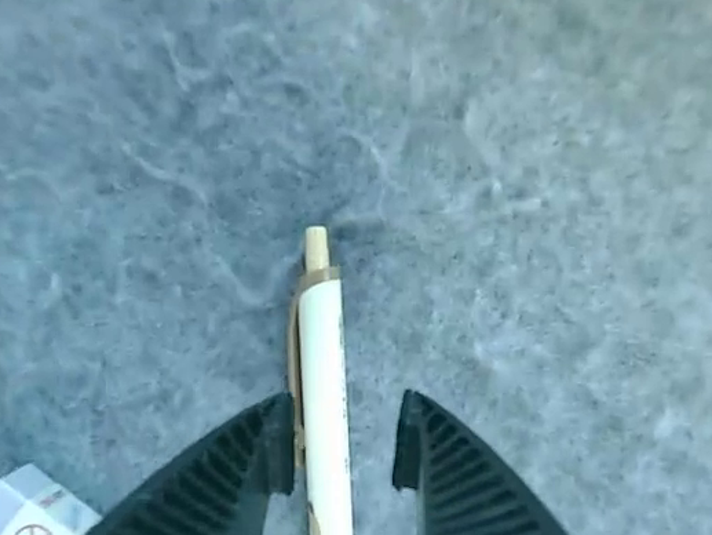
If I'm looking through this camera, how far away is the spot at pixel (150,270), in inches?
6.3

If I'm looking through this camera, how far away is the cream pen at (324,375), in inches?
5.9

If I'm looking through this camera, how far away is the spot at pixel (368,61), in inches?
6.5

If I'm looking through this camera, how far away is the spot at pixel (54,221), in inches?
6.3

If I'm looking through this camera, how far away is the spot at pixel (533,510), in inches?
3.7

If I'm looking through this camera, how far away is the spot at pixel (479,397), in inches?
6.3

